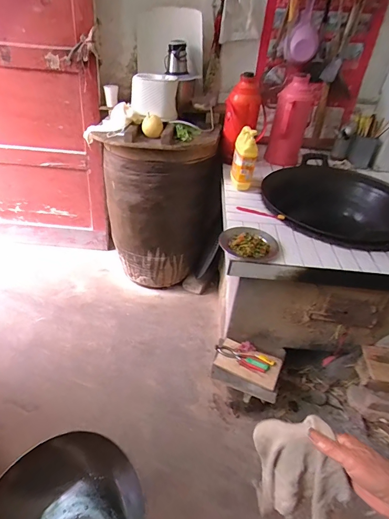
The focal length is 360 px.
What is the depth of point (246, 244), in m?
1.131
